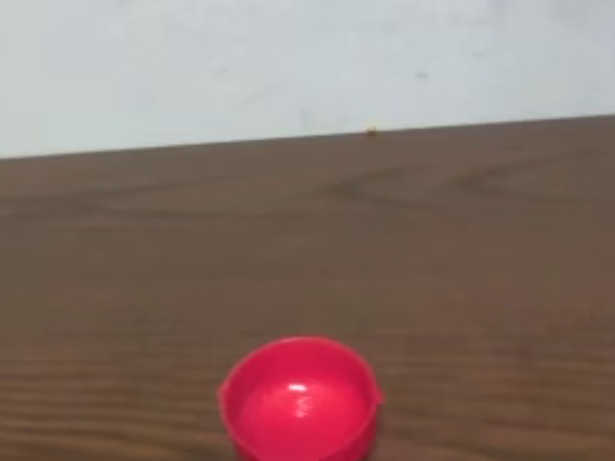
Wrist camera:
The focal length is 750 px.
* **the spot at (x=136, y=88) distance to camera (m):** 0.606
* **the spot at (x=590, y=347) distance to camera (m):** 0.367
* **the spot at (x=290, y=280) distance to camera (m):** 0.434
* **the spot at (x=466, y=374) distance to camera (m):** 0.356
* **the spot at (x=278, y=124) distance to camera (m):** 0.618
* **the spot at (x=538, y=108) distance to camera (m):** 0.605
